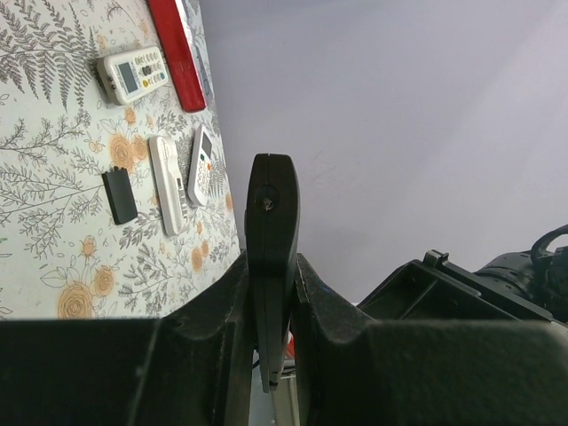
### Let me know the length of the small black cover at (117,182).
5.7 cm

### What's the depth to the small black cover at (117,182)?
36.6 cm

